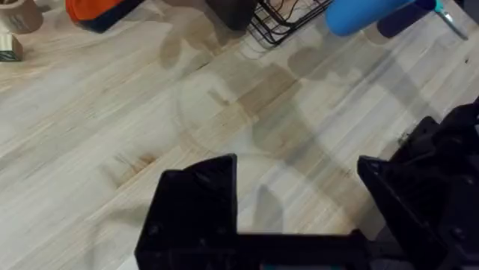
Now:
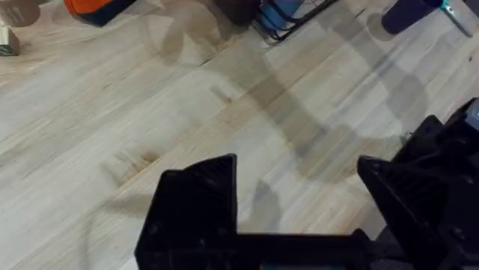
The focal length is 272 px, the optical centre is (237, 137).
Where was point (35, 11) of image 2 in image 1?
[38, 19]
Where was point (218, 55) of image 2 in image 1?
[215, 59]
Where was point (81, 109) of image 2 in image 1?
[82, 112]
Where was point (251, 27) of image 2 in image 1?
[247, 32]
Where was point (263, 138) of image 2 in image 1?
[260, 139]
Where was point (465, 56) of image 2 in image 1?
[461, 58]
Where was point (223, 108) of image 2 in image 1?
[220, 110]
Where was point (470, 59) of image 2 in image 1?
[466, 61]
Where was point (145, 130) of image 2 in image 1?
[144, 132]
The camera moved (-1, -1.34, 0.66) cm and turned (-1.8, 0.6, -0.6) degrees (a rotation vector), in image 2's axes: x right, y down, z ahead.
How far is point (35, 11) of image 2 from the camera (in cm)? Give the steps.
Match in image 1: (38, 19)
Lens distortion: small
With the camera's turn undone = (38, 19) rotated by (1.8, -0.6, 0.6) degrees = (32, 6)
Shift in y = 6 − 11 = -5 px, too small to triangulate
Depth ≈ 43.9 cm
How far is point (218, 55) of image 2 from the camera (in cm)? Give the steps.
Match in image 1: (215, 59)
Lens distortion: small
With the camera's turn undone = (215, 59) rotated by (1.8, -0.6, 0.6) degrees = (213, 49)
Shift in y = 49 − 55 = -6 px, too small to triangulate
Depth ≈ 51.8 cm
